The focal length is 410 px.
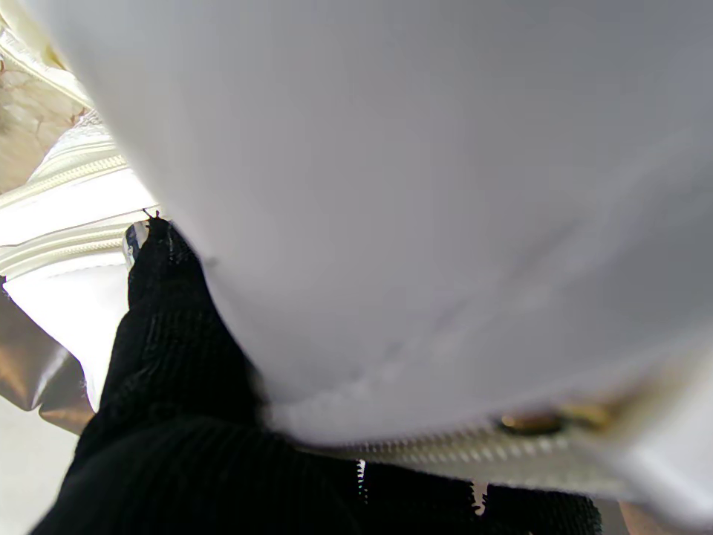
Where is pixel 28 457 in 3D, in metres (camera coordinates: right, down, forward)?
(-0.363, 0.210, 0.412)

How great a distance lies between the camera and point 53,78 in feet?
0.89

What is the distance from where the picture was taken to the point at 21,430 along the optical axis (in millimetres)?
427

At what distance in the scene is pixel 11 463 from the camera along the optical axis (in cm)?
40.8

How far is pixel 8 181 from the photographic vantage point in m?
0.52

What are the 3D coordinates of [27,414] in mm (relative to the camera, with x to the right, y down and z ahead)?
(-386, 172, 438)

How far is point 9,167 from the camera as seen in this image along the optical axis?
470 mm

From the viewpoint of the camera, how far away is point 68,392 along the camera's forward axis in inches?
17.82

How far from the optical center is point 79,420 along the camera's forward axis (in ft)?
1.42

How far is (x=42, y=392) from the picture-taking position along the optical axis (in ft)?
1.49

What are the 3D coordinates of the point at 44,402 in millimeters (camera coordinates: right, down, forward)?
(-371, 160, 446)

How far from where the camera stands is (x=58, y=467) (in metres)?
0.41
